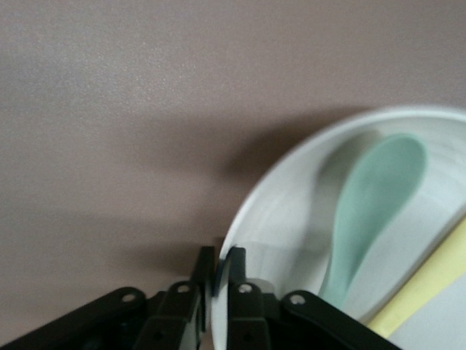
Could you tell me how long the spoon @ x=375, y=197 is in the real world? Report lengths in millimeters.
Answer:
~81 millimeters
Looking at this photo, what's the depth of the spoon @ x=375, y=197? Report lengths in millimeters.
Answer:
~165 millimeters
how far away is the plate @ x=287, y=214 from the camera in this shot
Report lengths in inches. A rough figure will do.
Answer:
~7 inches
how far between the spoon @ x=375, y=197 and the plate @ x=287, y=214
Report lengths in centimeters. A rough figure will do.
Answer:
~5 centimeters
